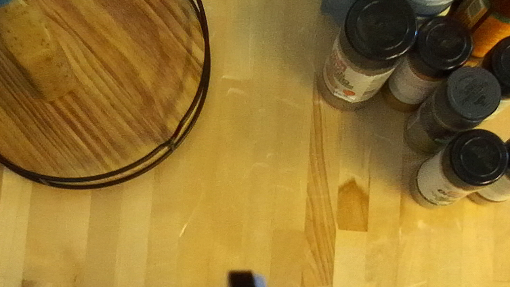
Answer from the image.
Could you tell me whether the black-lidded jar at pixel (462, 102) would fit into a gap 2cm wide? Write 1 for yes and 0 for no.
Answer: 0
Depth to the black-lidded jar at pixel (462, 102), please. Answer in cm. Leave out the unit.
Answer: 54.0
